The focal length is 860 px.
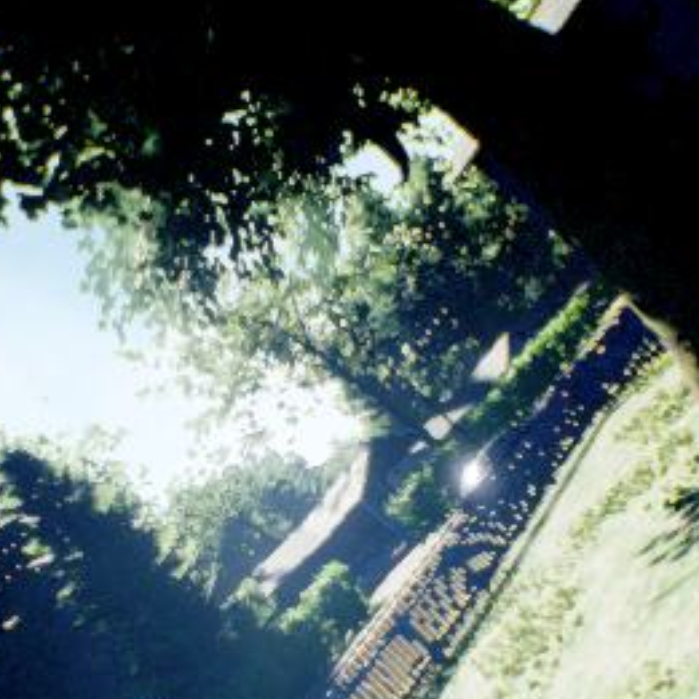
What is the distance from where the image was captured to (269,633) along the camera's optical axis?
3316 cm

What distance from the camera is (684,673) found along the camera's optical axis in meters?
6.58

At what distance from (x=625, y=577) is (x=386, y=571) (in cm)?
4632

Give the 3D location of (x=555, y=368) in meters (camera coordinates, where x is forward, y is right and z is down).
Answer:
(64.10, 14.54, 1.92)

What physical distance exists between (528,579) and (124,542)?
90.0 feet

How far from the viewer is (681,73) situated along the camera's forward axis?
2675 centimetres

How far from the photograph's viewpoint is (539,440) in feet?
73.2

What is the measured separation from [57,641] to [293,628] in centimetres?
3232

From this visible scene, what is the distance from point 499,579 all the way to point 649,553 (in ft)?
23.8

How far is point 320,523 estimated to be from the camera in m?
58.5

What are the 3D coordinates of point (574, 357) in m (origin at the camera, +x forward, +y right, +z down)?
(64.80, 15.98, 1.18)

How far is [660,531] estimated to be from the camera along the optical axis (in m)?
10.3

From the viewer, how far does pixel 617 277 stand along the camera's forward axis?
481 inches

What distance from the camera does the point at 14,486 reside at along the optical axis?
38.5 metres

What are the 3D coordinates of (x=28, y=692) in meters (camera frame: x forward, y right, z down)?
(55.41, -22.70, 24.20)

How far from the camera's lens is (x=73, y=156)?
19073mm
